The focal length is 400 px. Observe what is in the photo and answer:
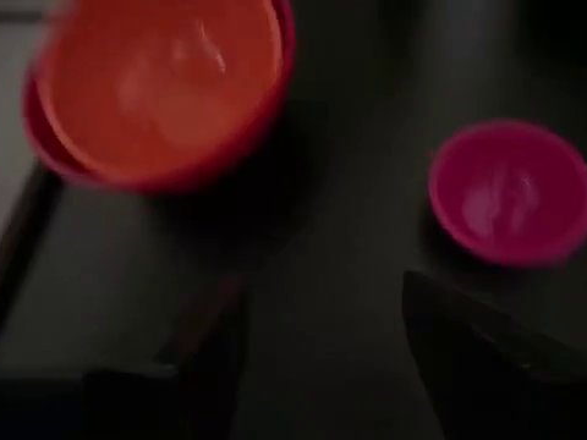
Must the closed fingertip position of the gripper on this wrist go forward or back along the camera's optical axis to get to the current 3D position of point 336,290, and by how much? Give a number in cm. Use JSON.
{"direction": "forward", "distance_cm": 24.7}

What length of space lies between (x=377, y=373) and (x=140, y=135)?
0.313 meters

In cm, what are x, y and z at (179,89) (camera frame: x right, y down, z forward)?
(-12.0, -13.6, 41.7)

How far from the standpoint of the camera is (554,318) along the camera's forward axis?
312 mm

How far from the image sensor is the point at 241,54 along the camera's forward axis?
1.268 ft

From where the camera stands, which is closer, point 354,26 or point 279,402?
point 279,402

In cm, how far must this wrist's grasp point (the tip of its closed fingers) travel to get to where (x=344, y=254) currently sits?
26.1

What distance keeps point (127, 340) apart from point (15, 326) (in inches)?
5.11

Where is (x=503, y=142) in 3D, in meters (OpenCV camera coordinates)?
(0.177, -0.065, 0.330)

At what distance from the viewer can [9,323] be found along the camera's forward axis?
405 millimetres

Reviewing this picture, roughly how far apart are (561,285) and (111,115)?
44.0 centimetres

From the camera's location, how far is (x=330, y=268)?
365 mm

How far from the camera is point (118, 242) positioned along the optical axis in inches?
16.45

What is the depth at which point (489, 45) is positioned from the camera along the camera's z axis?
1.390ft

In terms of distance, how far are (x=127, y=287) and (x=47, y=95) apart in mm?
195

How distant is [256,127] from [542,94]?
0.290 meters

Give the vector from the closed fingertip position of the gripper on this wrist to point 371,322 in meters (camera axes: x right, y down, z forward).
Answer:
(0.055, 0.068, 0.231)

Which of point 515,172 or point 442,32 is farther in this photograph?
point 442,32

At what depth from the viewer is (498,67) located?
0.411m

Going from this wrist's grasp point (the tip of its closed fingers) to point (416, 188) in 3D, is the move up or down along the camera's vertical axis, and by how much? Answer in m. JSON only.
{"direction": "up", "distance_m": 0.050}

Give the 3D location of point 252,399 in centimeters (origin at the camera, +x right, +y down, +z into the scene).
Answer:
(-3.5, 15.2, 33.4)

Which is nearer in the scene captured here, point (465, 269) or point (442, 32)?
point (465, 269)

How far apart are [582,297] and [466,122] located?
0.190m

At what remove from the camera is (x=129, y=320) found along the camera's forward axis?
1.252 feet

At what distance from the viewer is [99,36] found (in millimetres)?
407
